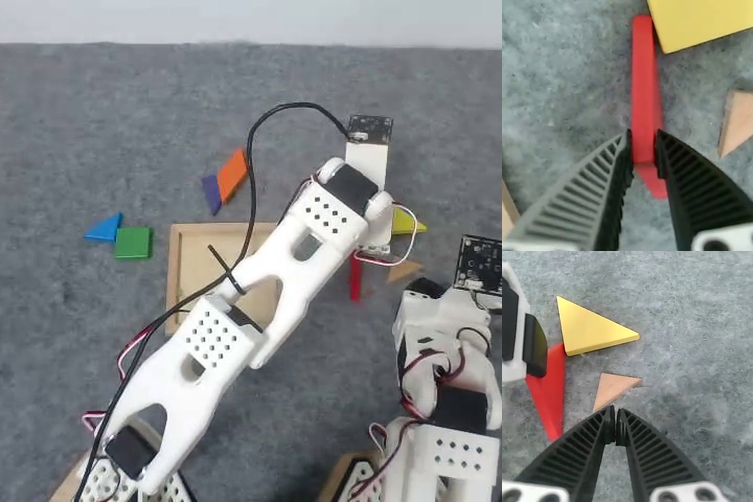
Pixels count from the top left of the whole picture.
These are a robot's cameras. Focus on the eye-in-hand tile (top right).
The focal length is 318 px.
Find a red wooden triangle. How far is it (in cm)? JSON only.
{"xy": [645, 93], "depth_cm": 12.0}
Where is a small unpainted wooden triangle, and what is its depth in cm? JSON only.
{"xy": [749, 115], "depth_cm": 14.8}
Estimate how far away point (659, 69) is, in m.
0.14
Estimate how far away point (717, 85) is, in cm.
14.6
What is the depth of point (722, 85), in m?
0.15
